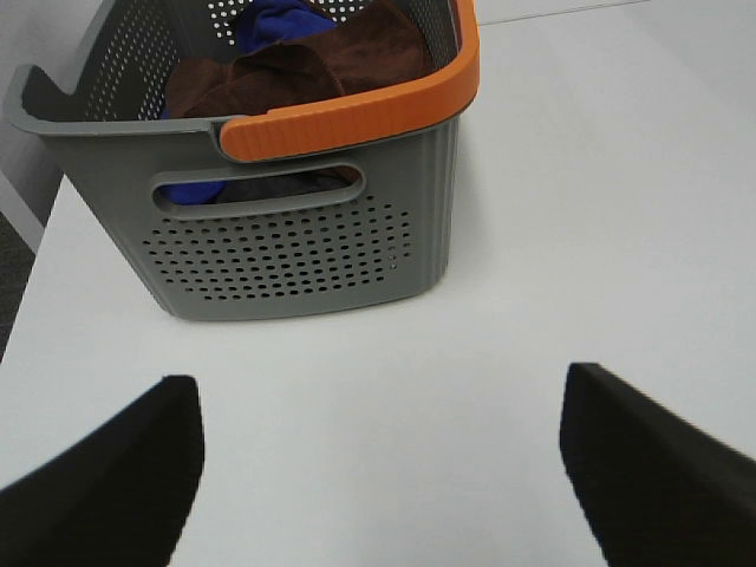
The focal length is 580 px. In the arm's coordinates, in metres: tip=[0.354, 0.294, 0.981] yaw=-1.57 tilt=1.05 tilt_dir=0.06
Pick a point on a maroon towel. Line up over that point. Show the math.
Maroon towel: at (310, 65)
Where the gripper would land: below the picture
Offset right in the picture: about -0.068 m
Offset up in the picture: about 0.390 m
Picture right, in the arm's axes = (cos(yaw), sin(yaw)) = (cos(-1.57), sin(-1.57)) = (0.001, -1.000)
Picture up, in the arm's axes = (-sin(yaw), cos(yaw)) = (1.000, 0.001)
Move = offset right * picture right + offset up * picture up = -0.068 * (0.001, -1.000) + 0.390 * (1.000, 0.001) = (0.390, 0.068) m
Target = tip + move = (0.354, 0.294) + (0.390, 0.068) = (0.744, 0.362) m
Distance to move = sqrt(0.390^2 + 0.068^2) = 0.396 m
Already lined up (within 0.02 m)? 0.396 >= 0.02, so no
